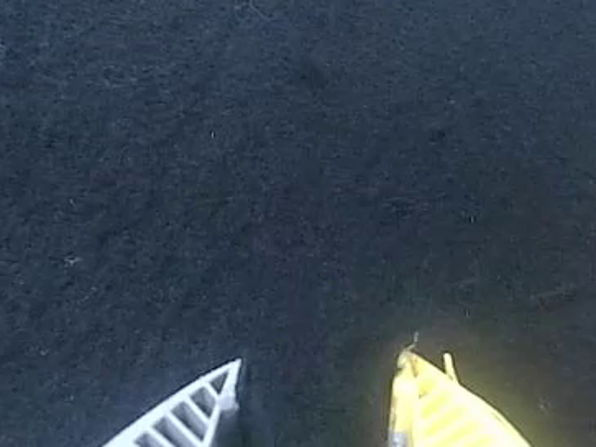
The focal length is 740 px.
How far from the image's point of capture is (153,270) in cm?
19.7

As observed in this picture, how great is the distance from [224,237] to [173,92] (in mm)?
62

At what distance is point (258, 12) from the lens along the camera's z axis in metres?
0.273

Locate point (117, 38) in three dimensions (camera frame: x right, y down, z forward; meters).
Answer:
(-0.060, -0.061, 0.260)

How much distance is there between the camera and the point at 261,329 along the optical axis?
18.5 centimetres

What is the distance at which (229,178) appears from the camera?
21.9 cm

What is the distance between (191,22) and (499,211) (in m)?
0.128

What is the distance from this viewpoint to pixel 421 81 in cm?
24.9

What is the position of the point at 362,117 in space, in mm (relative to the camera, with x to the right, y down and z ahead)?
(20, -33, 237)

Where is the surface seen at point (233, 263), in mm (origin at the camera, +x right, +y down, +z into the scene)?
(-17, 11, 198)

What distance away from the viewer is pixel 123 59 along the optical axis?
25.3 cm

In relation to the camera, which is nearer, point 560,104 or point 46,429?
point 46,429

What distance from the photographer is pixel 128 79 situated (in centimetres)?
24.6

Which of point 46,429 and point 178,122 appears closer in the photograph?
point 46,429

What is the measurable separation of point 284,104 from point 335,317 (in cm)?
8.2

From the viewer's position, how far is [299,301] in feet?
0.626

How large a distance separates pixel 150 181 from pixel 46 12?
0.090 m

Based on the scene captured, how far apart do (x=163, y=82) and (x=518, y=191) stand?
117mm

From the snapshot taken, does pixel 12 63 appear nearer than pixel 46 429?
No

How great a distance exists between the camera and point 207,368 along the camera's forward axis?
0.177 meters

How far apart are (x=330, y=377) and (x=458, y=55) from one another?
0.134 meters
